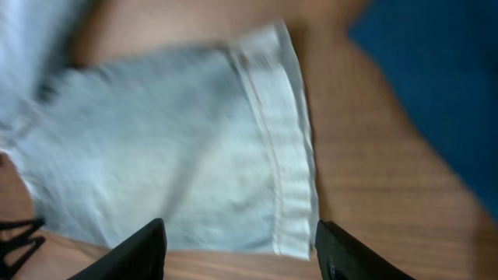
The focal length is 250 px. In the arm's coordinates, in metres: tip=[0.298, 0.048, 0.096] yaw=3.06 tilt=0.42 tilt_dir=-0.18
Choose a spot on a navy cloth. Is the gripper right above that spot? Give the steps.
Navy cloth: at (428, 39)
Going straight down, the gripper lands at: (307, 135)
Error right in the picture ≈ 0.060 m
Error up in the picture ≈ 0.068 m
Picture right, in the arm's axes = (cos(yaw), sin(yaw)) = (cos(3.06), sin(3.06)) = (-0.997, 0.082)
Picture up, in the arm's axes = (-sin(yaw), cos(yaw)) = (-0.082, -0.997)
Move = error right × picture right + error up × picture up = 0.060 × (-0.997, 0.082) + 0.068 × (-0.082, -0.997) = (-0.065, -0.063) m
Goal = tip + move = (0.298, 0.048) + (-0.065, -0.063) = (0.233, -0.015) m
Distance to move = √((-0.065)² + (-0.063)²) = 0.091 m
Lined up (within 0.02 m)? 0.091 ≥ 0.02, so no
